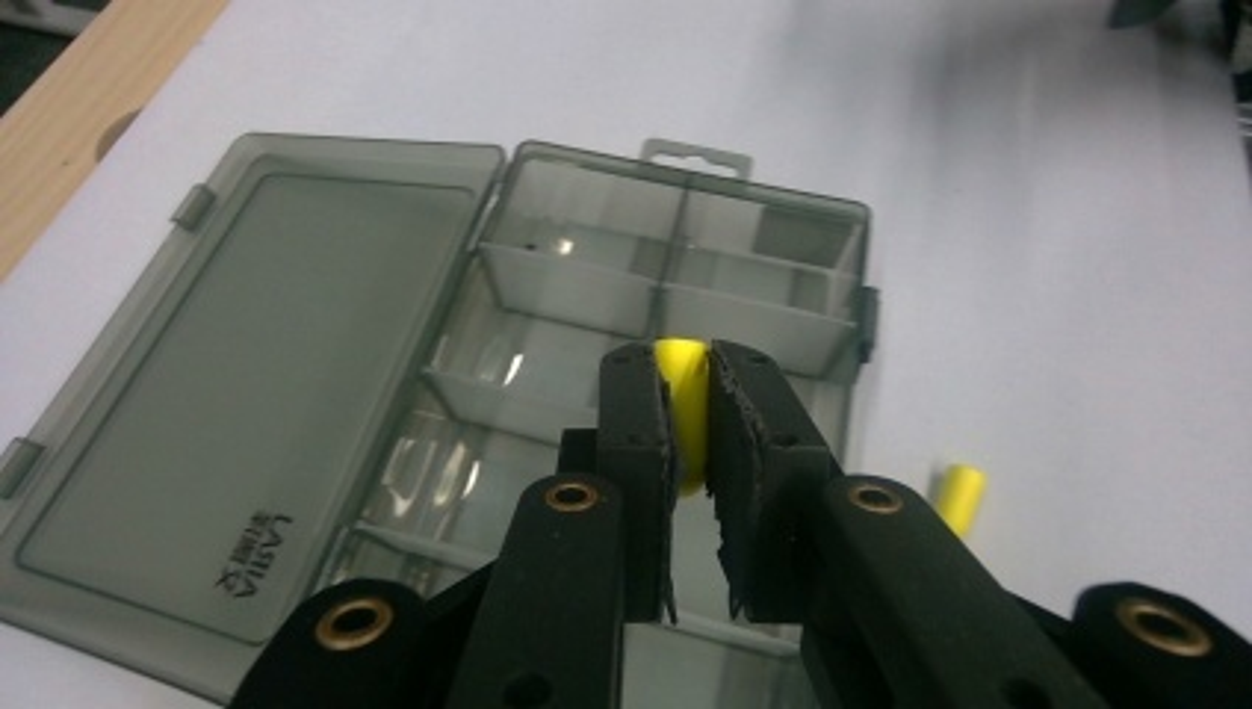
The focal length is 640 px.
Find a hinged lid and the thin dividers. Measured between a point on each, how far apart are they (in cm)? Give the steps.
Hinged lid: at (246, 391), depth ≈ 24.3 cm
Thin dividers: at (571, 288), depth ≈ 22.8 cm
Gap in the image plane ≈ 13.1 cm
Depth gap = 24.3 - 22.8 = 1.5 cm
Total distance = sqrt(gap in the image plane^2 + depth gap^2) = sqrt(13.1^2 + 1.5^2) = 13.2 cm
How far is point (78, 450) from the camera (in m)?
0.233
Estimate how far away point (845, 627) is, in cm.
6.7
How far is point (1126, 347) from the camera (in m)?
0.244
